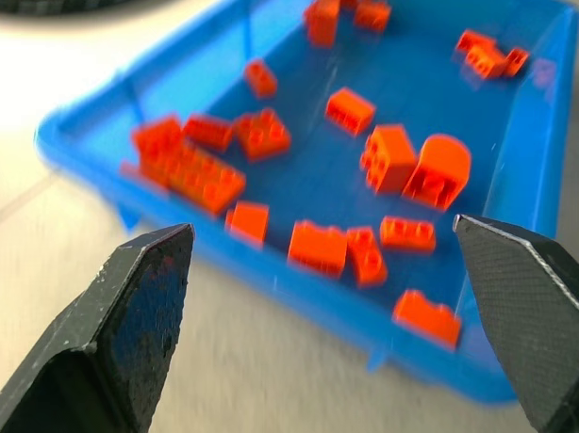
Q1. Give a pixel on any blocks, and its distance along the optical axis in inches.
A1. (395, 158), 8.6 inches

